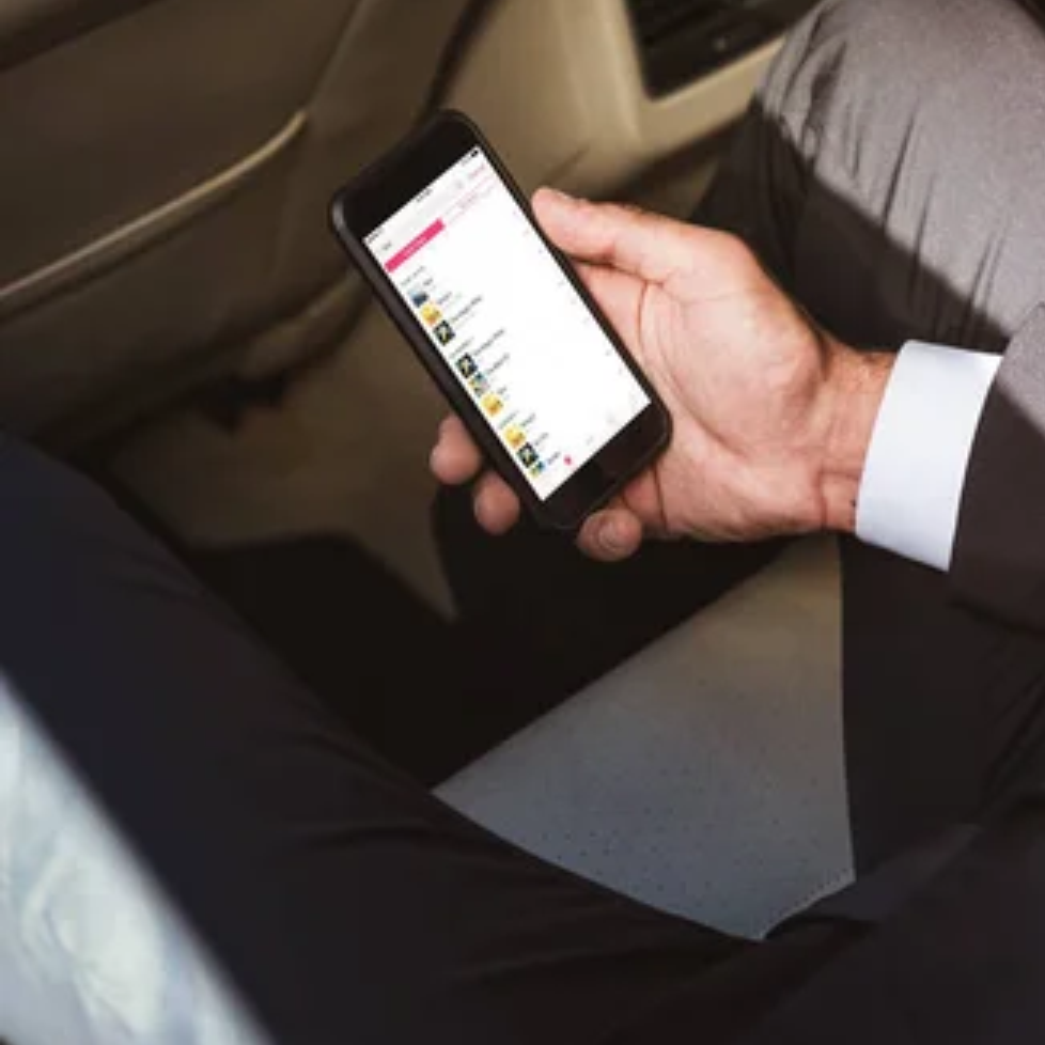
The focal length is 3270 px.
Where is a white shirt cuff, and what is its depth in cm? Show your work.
Location: (921, 450)
Opposite edges: (899, 552), (947, 351)
Span in the image = √((947 − 899)² + (552 − 351)²) = 207 px
Real span ≈ 7.7 cm
Depth = focal length × real span / span in the image = 3270 × 7.7 / 207 = 121.6 cm
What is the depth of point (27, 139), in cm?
123.4
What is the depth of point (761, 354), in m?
1.25
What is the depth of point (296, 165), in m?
1.37
